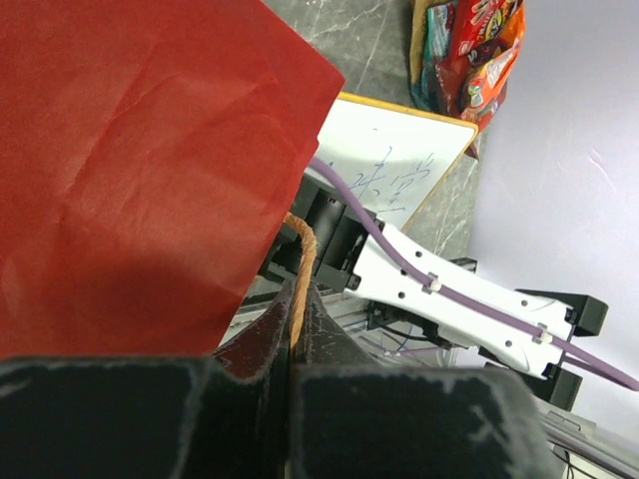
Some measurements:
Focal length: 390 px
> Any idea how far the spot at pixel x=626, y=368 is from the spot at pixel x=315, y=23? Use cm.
80.7 cm
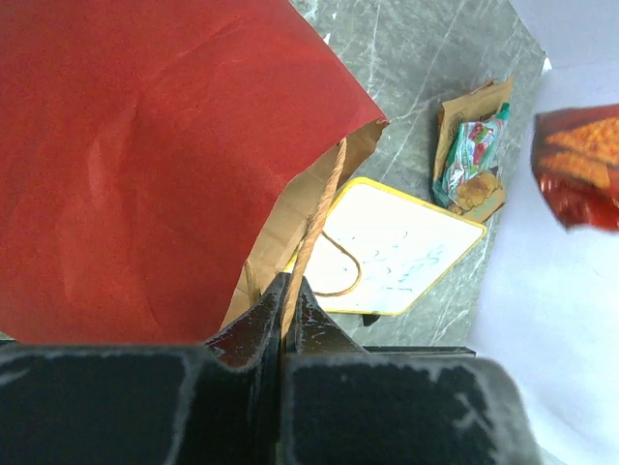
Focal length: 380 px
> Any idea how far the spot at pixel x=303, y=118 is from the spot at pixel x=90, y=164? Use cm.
7.9 cm
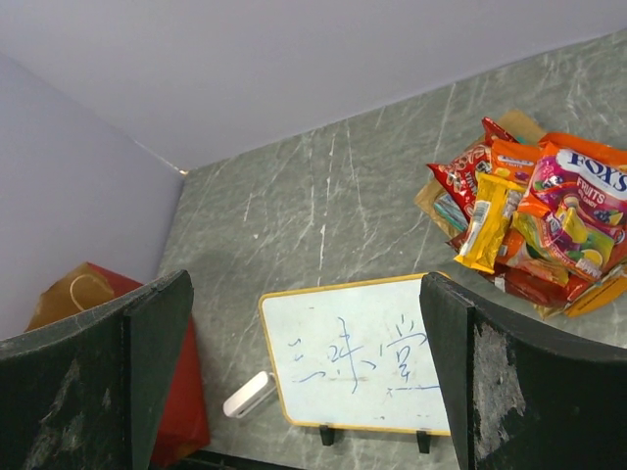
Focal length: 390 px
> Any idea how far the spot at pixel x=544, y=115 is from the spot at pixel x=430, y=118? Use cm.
20.0 cm
